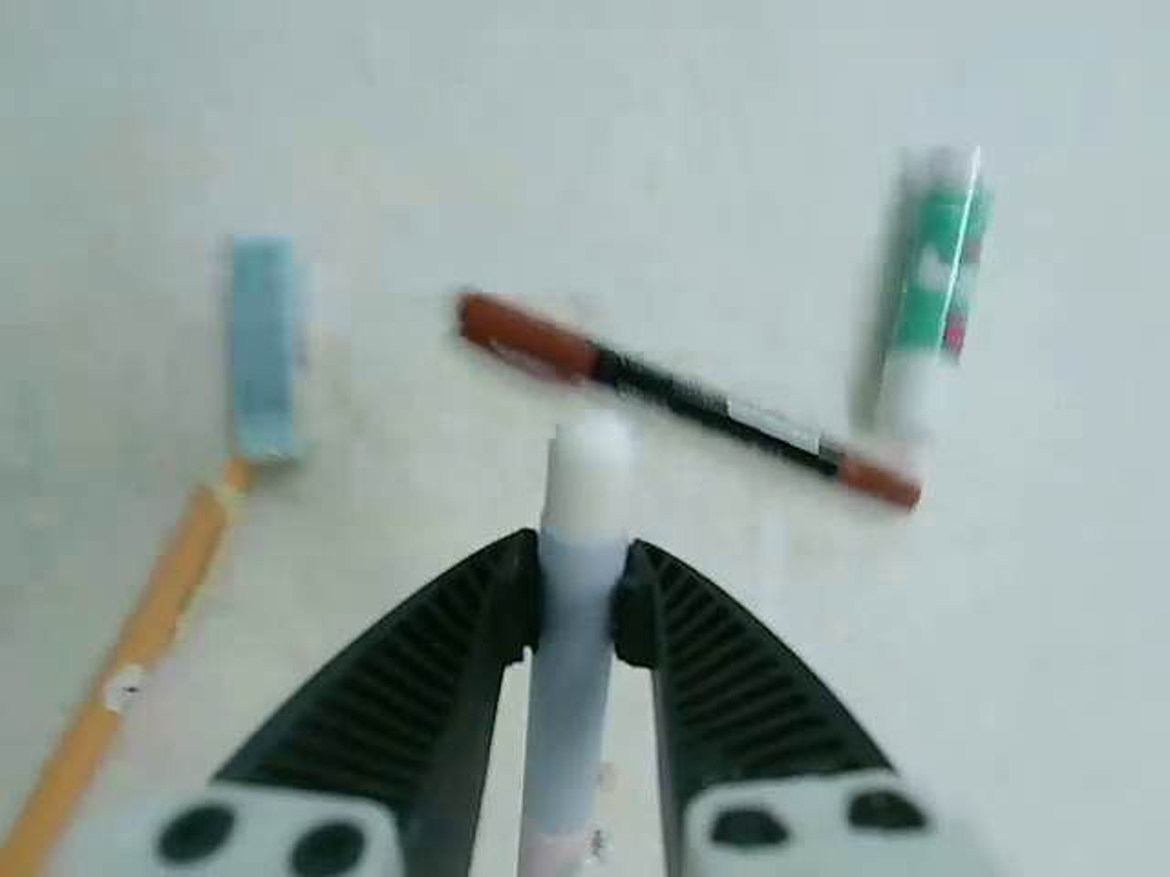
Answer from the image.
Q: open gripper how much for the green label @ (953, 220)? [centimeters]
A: Best guess: 1.9 centimeters.
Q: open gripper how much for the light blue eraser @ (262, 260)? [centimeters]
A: Best guess: 1.7 centimeters.
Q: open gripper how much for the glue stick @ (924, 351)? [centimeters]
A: Best guess: 1.9 centimeters.
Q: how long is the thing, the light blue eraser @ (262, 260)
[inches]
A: It's 2.4 inches long.
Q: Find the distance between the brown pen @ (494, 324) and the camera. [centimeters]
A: The camera is 23.4 centimeters from the brown pen @ (494, 324).
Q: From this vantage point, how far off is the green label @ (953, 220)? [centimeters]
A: Around 24.1 centimeters.
